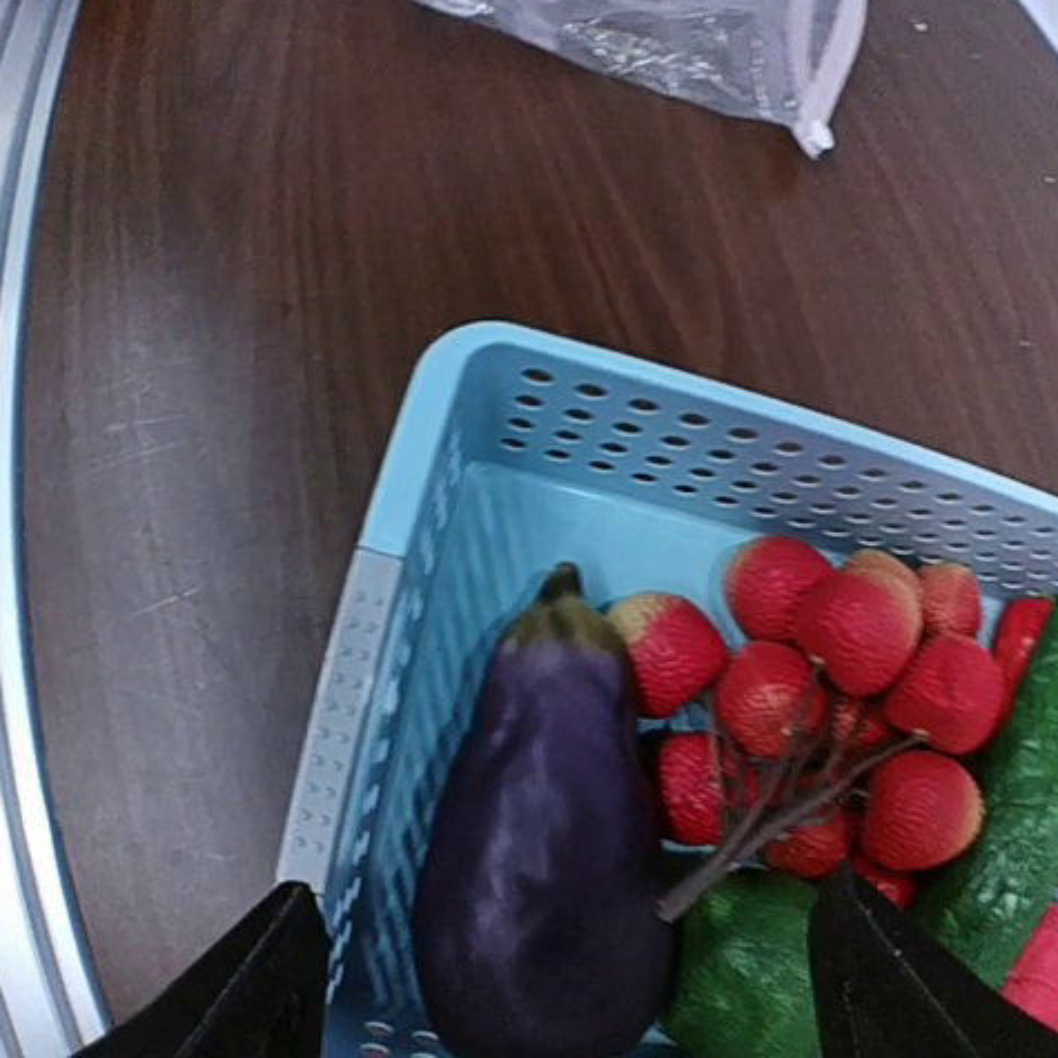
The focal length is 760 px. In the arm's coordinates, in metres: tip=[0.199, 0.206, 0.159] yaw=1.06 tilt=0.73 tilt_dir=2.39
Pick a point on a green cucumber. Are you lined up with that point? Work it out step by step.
Green cucumber: at (985, 900)
Going straight down, the gripper lands at: (497, 840)
Error right in the image ≈ 0.144 m
Error up in the image ≈ -0.035 m
Image right, in the arm's axes = (cos(yaw), sin(yaw)) = (cos(1.06), sin(1.06)) = (0.489, 0.872)
Image up, in the arm's axes = (-sin(yaw), cos(yaw)) = (-0.872, 0.489)
Move = error right × image right + error up × image up = 0.144 × (0.489, 0.872) + (-0.035) × (-0.872, 0.489) = (0.101, 0.108) m
New position = tip + move = (0.199, 0.206) + (0.101, 0.108) = (0.300, 0.314) m
Length of the move = √(0.101² + 0.108²) = 0.148 m
Lined up (within 0.02 m)? 0.148 ≥ 0.02, so no
